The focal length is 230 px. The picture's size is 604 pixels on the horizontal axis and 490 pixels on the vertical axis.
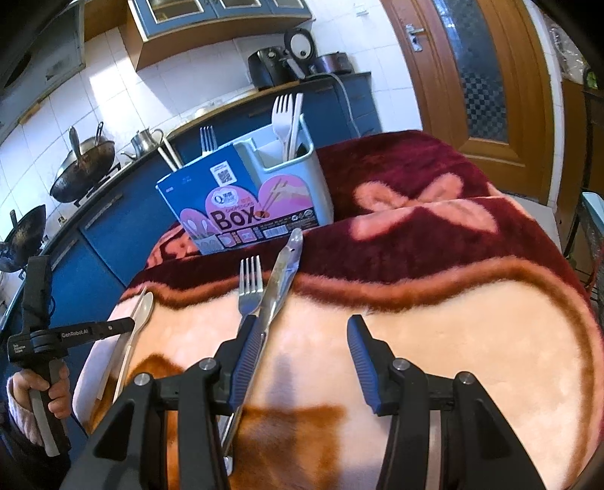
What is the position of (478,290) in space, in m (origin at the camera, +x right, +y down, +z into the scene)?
(0.116, 0.019, 0.120)

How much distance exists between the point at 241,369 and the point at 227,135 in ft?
2.587

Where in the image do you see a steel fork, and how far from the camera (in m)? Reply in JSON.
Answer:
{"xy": [251, 285], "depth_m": 0.199}

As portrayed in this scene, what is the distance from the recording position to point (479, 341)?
0.098m

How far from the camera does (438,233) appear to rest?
0.169 m

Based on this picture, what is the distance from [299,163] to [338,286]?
118mm

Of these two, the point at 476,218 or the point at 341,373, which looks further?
the point at 476,218

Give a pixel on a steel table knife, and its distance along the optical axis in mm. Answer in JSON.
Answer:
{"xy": [281, 279], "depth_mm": 191}

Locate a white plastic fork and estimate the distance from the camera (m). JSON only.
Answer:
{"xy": [283, 117], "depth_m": 0.216}

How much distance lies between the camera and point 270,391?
0.125m

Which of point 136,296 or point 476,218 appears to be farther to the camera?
point 136,296

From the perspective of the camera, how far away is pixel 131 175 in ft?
1.628

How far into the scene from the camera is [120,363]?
187mm

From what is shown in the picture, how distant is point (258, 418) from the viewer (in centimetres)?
11.3

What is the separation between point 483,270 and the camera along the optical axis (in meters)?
0.127

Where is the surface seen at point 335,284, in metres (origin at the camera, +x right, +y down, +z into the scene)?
(0.024, 0.017, 0.174)

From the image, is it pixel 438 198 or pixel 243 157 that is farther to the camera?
pixel 438 198

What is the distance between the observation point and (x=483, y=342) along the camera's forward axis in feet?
0.314

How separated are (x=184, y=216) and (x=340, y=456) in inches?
10.94

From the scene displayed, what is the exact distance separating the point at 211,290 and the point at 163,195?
0.434ft
